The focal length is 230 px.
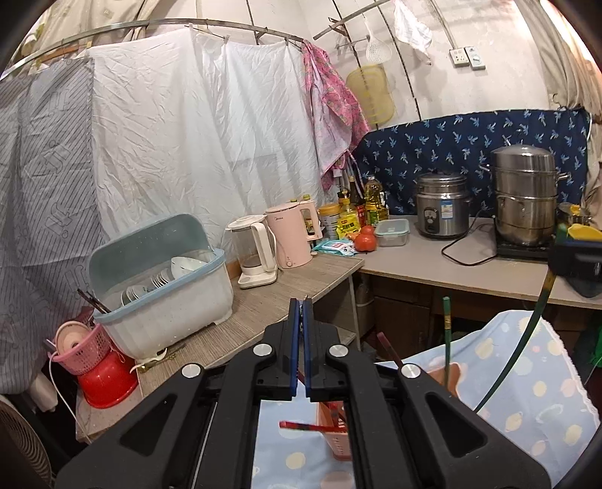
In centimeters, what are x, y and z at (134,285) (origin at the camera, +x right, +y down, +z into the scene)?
(-52.3, 13.0, 58.1)

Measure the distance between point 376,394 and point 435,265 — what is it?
768mm

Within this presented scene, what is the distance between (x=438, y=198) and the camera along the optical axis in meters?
0.78

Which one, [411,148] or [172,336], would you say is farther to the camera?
[411,148]

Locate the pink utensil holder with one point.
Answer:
(335, 425)

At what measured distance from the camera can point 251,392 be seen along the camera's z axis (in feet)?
0.19

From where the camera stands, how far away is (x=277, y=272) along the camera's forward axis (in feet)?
2.73

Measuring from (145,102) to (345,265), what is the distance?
36.79 inches

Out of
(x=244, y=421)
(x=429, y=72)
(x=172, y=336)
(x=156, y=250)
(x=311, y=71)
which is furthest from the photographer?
(x=311, y=71)

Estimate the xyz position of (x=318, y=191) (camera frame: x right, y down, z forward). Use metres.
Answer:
(0.090, -0.274, 1.185)

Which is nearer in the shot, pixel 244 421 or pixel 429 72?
pixel 244 421

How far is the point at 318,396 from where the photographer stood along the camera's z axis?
0.07 meters

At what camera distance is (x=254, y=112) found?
92.0 cm

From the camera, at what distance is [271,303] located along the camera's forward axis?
669 mm

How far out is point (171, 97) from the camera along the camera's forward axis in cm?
61.6

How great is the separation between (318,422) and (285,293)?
0.51 meters

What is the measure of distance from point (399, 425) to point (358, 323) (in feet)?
3.41

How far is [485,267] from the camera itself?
1.875 ft
